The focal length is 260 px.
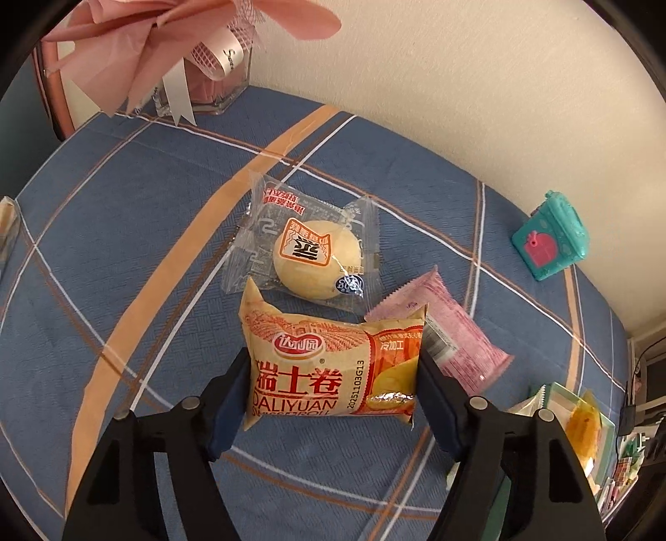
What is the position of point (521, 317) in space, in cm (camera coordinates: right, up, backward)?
(19.7, -3.2, -21.1)

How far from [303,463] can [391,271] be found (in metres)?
0.15

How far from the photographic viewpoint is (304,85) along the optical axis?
0.30m

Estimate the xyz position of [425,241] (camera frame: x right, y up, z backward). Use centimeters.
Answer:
(8.4, 4.0, -21.7)

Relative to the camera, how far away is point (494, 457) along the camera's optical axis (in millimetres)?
46

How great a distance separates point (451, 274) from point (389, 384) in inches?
5.84

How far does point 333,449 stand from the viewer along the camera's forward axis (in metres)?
0.14

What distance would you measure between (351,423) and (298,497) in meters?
0.06

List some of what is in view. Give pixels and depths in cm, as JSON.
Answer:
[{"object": "Swiss roll", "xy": [333, 366], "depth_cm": 8.9}, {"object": "table", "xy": [124, 217], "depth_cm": 17.0}]

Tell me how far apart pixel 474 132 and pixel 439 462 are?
1.272 feet

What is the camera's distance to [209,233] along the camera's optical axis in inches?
7.13

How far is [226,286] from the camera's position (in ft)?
0.54

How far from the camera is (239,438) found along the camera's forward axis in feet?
0.43

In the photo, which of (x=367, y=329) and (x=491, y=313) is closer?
(x=367, y=329)

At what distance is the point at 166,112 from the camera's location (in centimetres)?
23.4

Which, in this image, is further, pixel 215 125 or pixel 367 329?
pixel 215 125

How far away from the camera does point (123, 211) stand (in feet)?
0.56

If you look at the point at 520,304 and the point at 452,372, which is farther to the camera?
the point at 520,304
